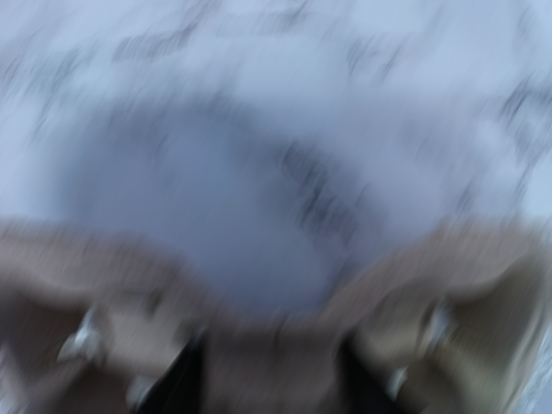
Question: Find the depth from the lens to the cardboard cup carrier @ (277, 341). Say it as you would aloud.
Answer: Six centimetres

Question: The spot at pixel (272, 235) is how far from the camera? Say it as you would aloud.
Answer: Ten centimetres

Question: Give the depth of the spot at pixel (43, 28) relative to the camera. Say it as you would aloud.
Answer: Nine centimetres

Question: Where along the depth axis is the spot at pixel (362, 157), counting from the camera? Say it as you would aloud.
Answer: Ten centimetres

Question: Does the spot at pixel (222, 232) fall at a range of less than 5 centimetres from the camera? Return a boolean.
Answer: False

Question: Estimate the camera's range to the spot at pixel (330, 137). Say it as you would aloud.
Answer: Ten centimetres

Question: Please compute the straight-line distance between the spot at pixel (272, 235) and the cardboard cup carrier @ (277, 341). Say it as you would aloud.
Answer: Five centimetres

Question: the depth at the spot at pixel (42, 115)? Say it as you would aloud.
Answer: Nine centimetres

